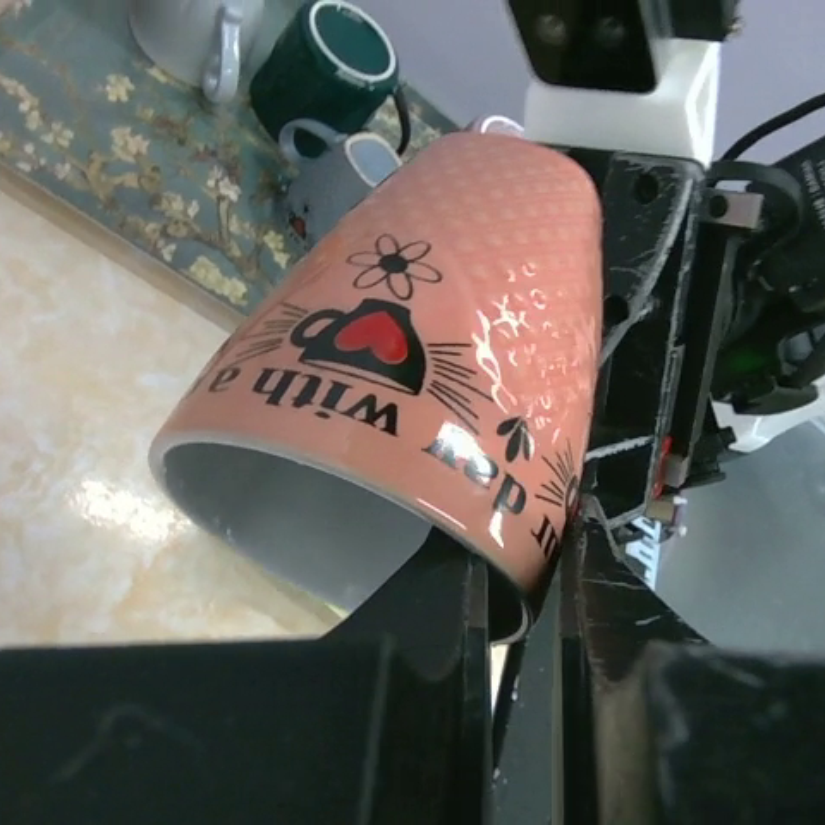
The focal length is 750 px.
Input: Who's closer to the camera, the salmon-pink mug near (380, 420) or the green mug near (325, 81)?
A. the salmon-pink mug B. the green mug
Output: A. the salmon-pink mug
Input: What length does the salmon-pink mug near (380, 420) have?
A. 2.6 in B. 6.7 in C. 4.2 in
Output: C. 4.2 in
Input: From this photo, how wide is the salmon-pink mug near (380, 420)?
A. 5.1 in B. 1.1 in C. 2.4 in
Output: C. 2.4 in
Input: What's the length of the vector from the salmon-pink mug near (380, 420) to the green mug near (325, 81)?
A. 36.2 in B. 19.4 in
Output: B. 19.4 in
